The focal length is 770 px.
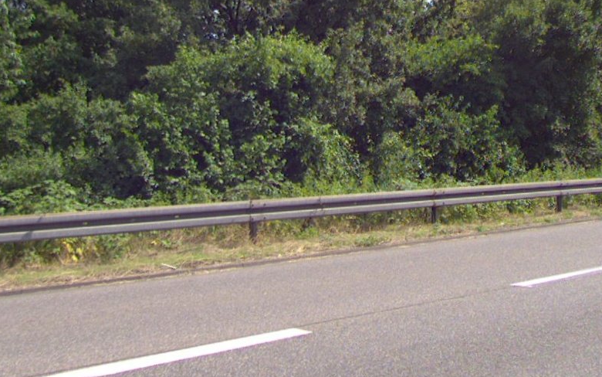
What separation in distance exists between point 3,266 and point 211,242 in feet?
10.2

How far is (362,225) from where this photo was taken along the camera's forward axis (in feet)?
45.9

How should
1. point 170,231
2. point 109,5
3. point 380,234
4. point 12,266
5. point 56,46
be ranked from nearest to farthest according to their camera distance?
point 12,266 → point 170,231 → point 380,234 → point 56,46 → point 109,5

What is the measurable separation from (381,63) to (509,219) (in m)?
7.66

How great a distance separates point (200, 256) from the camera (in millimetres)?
10407

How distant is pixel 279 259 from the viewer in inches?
429

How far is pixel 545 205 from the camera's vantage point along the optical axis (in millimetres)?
16943

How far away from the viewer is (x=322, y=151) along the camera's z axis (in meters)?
16.9

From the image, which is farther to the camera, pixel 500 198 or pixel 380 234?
pixel 500 198

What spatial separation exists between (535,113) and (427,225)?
8.89 metres

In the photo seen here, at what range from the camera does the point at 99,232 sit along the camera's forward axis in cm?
985

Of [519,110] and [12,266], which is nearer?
[12,266]

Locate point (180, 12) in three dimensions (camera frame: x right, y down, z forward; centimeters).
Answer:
(-355, -500, 2231)

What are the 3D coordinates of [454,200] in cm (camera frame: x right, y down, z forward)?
(278, 20, 1407)

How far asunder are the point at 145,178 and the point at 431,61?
10.8m

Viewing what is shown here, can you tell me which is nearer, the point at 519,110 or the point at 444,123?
the point at 444,123

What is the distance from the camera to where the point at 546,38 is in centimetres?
2086

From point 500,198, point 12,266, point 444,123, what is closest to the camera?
point 12,266

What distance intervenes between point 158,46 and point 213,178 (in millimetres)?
5249

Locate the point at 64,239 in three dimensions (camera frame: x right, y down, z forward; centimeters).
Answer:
(-325, 68, 1050)

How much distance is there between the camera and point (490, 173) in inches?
672

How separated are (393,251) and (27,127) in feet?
32.1

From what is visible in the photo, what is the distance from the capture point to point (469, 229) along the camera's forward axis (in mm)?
13778
